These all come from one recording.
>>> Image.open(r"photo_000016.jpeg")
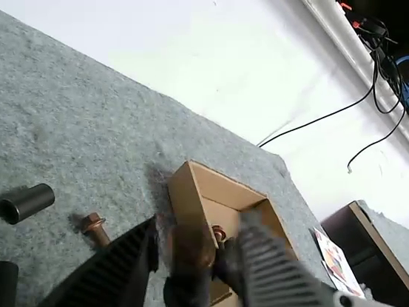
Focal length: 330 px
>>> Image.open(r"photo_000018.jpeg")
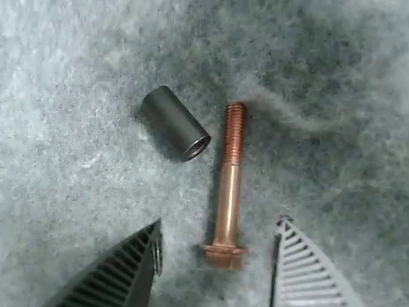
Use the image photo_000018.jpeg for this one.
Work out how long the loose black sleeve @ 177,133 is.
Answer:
close to 3.6 cm
